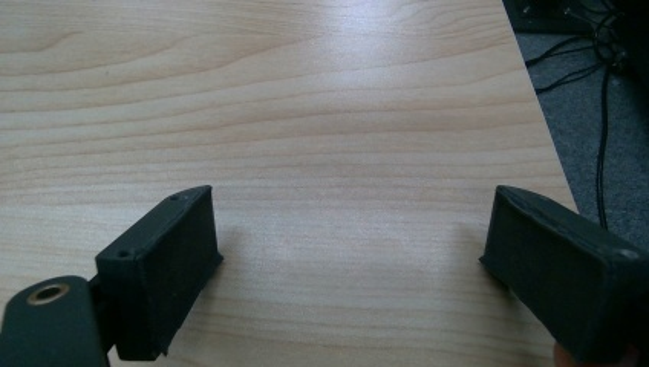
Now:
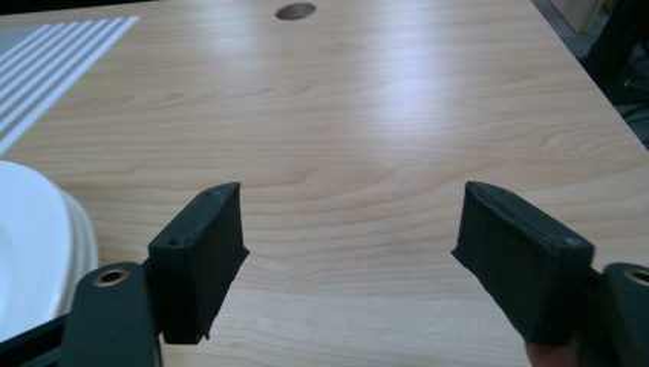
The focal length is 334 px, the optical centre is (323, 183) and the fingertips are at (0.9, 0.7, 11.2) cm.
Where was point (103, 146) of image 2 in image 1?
out of view
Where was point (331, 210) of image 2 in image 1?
[74, 88]
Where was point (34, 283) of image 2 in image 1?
out of view
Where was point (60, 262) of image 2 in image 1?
out of view
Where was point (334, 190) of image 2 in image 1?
[90, 61]
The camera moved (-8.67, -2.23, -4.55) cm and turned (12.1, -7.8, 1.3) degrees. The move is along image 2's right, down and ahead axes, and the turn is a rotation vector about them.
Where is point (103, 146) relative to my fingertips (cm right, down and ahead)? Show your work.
In image 1: out of view, so can't triangulate
Estimated depth ~ 26.6 cm
Right of the camera ~ -17.8 cm
Down from the camera ~ -3.0 cm
Offset = (right, down, depth) - fingertips = (-17.8, -3.0, 26.6) - (0.9, 0.7, 11.2) = (-18.7, -3.7, 15.4) cm
If I closed now, would that point be between the fingertips? no
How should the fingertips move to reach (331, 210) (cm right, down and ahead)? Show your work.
In image 1: (74, 88)
Lens distortion: small
With the camera's turn undone = (74, 88) rotated by (-12.1, 7.8, -1.3) degrees = (144, 170)
Parallax in x = 144 - 331 = -187 px
Pixels from centre = 144 - 323 = -179 px
Depth = (focal length * move right - pixels from centre * move ahead) / parallax = (334 * (-8.67) - (-179) * (-4.55)) / (-187) = (-2895.78 - 814.45) / (-187) = -3710.23 / (-187) = 19.8 cm
Right of the camera = (x - centre x) * depth / focal length = (331 - 323) * 19.8 / 334 = 0.5 cm
Down from the camera = (y - centre y) * depth / focal length = (210 - 183) * 19.8 / 334 = 1.6 cm
Offset = (right, down, depth) - fingertips = (0.5, 1.6, 19.8) - (0.9, 0.7, 11.2) = (-0.4, 0.9, 8.6) cm
If I closed now, would that point be between the fingertips? no
